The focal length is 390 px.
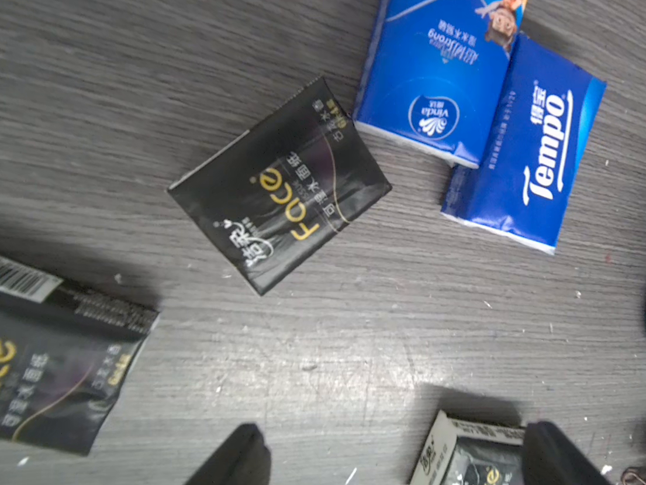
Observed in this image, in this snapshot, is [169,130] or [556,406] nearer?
[169,130]

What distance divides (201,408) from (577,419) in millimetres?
216

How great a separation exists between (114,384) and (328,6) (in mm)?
145

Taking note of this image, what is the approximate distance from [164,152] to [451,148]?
104mm

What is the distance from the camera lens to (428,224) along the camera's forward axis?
0.176 metres

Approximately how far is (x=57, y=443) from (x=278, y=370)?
0.244 feet

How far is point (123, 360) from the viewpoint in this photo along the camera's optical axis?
0.466ft

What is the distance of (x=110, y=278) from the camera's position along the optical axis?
0.157 metres

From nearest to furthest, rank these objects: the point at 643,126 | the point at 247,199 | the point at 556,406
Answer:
the point at 247,199, the point at 643,126, the point at 556,406

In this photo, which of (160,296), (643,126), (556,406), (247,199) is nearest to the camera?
(247,199)

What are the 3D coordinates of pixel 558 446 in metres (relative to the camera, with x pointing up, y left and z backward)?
(-0.041, -0.051, -0.079)

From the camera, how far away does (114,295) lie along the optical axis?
159 millimetres

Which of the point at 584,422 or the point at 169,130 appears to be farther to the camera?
the point at 584,422

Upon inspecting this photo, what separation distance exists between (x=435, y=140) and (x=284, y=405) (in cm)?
12.6

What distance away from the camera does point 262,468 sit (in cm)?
9.6

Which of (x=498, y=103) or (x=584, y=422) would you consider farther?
(x=584, y=422)

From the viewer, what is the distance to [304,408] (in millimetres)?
185

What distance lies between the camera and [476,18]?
12.9 centimetres

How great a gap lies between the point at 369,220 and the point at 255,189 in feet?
0.182

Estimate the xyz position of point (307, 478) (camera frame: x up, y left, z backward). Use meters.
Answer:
(-0.104, 0.005, -0.194)

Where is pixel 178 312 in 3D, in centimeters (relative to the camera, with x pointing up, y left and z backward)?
(-2.5, 5.4, -16.4)

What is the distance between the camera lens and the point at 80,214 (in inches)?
5.92

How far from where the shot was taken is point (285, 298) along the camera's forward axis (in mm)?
171
